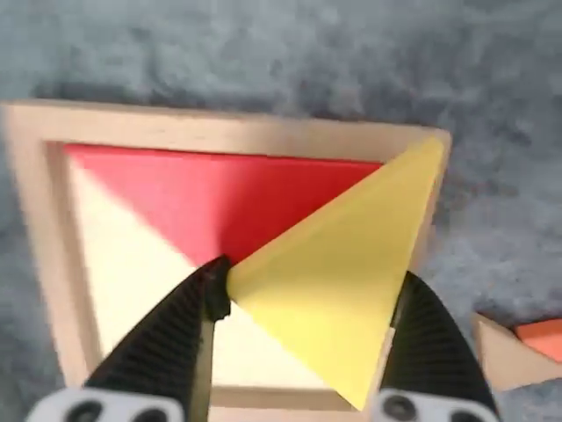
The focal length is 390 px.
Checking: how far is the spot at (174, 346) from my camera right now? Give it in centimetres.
9 centimetres.
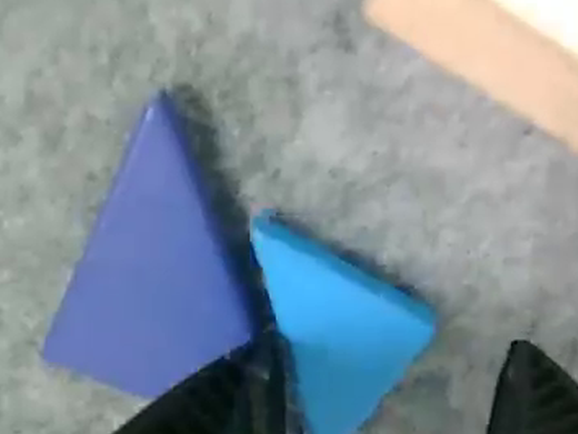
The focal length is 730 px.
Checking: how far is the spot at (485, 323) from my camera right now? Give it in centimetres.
13 centimetres.
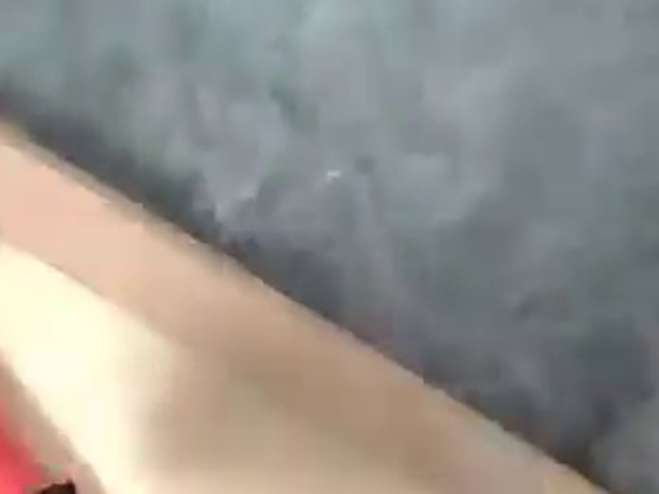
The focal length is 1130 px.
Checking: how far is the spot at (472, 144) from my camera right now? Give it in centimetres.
13 centimetres.
